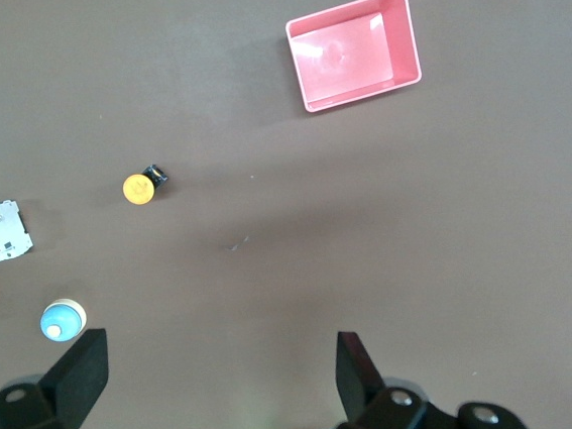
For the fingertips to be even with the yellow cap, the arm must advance 13.3 inches.
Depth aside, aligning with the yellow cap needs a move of 5.1 inches left and 1.5 inches up.
